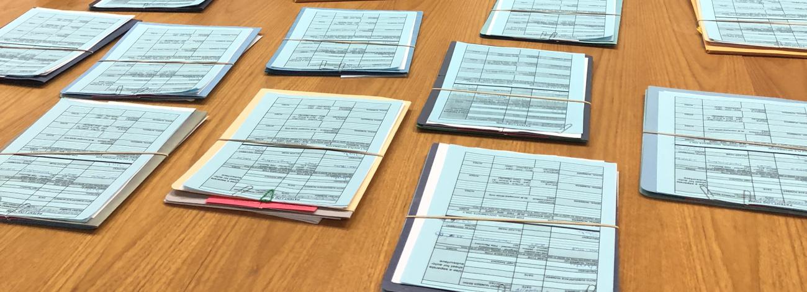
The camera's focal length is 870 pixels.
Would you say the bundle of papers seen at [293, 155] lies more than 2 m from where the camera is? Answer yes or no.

No.

